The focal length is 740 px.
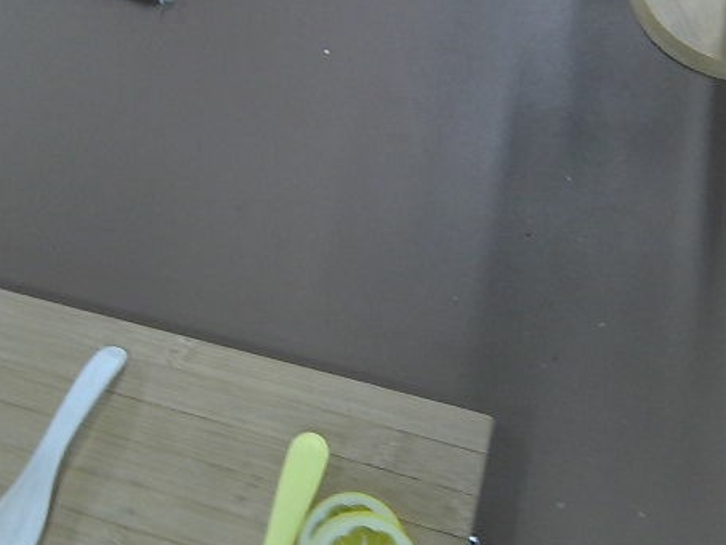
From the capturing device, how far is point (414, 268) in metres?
0.450

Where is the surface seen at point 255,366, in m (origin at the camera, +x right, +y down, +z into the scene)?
(-0.062, 0.054, 0.432)

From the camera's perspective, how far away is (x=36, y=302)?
46.3 cm

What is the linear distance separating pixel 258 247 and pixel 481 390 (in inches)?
6.41

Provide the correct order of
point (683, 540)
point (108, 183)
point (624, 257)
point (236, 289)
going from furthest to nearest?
point (108, 183) > point (236, 289) > point (624, 257) > point (683, 540)

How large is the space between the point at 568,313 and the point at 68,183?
0.334 metres

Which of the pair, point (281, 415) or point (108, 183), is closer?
point (281, 415)

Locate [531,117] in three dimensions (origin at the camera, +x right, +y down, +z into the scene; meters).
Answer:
(0.107, -0.098, 0.463)

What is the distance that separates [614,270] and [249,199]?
0.230 metres

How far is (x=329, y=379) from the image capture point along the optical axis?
424mm

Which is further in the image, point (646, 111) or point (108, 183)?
point (108, 183)

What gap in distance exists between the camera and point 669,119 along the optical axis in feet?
1.474

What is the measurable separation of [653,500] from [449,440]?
0.113 meters

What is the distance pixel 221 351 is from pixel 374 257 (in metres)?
0.106

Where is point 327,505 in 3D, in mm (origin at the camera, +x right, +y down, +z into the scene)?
(-19, 123, 399)

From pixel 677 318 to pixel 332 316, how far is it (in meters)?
0.200

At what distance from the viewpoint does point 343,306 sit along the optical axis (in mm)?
451

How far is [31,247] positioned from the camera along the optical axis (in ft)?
1.612

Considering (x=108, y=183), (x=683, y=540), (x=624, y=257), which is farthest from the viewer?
(x=108, y=183)

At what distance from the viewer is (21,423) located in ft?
1.458

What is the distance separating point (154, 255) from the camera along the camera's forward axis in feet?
1.566

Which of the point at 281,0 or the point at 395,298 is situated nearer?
the point at 395,298

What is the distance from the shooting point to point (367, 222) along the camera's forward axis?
1.515 feet
